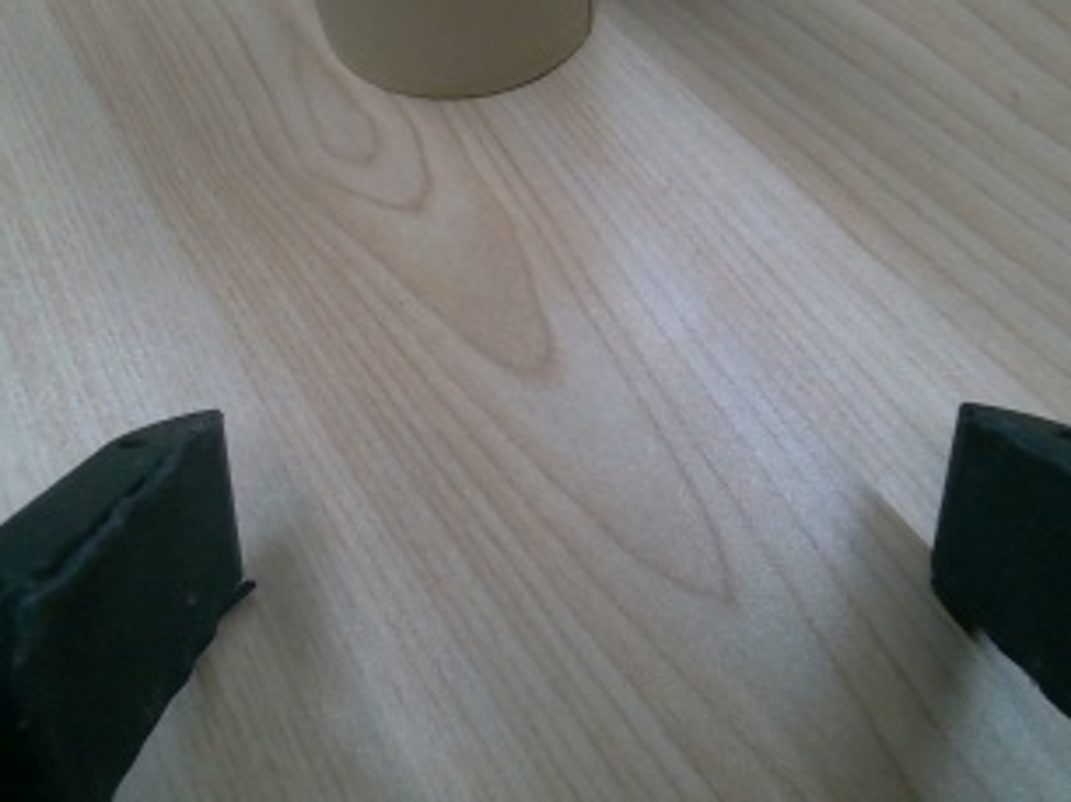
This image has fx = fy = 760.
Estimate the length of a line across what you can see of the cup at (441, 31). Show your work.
Real size ≈ 4.7 cm
Edges: (327, 31), (589, 31)
Size in the image = 589 - 327 = 262 px
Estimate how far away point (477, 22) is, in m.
0.123
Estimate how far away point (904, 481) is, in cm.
10.3
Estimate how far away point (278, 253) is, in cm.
12.0
